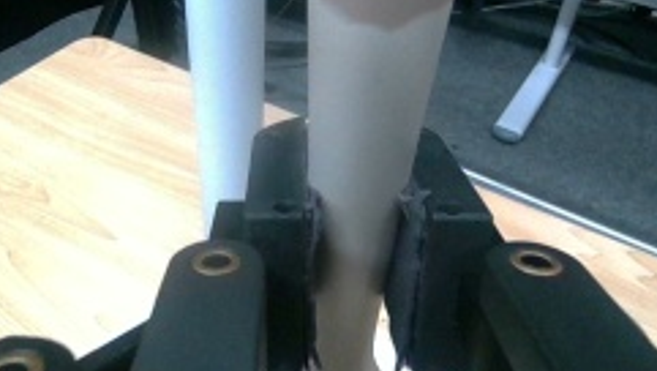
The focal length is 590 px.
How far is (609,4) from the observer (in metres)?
2.026

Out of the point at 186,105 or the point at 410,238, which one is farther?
the point at 186,105

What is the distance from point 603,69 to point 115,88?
5.322 feet

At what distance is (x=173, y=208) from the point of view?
449mm

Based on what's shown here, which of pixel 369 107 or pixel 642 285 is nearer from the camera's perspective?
pixel 369 107

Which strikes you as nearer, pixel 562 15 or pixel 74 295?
pixel 74 295

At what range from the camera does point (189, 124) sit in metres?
0.522

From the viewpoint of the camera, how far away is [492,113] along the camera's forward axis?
160.8 centimetres

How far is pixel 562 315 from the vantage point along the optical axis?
0.214 ft

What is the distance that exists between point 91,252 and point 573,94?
5.143 ft

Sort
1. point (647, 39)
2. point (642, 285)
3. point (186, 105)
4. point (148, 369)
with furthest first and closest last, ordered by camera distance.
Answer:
point (647, 39) → point (186, 105) → point (642, 285) → point (148, 369)

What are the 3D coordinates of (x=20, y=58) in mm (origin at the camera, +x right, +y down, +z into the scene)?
(-923, -379, 1685)

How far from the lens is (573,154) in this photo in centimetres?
151.3

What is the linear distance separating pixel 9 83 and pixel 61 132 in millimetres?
104

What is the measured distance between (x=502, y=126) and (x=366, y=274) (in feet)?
4.889

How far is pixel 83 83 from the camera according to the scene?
1.829ft

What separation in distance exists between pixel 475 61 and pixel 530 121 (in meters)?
0.330

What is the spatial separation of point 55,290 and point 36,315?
2.0 centimetres

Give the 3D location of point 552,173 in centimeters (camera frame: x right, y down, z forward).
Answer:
(52.9, -3.2, 145.5)

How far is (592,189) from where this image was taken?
142.4cm

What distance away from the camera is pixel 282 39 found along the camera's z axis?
179.3cm

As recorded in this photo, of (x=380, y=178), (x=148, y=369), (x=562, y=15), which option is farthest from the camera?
(x=562, y=15)

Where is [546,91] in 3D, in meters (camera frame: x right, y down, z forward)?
(0.584, -0.256, 1.629)
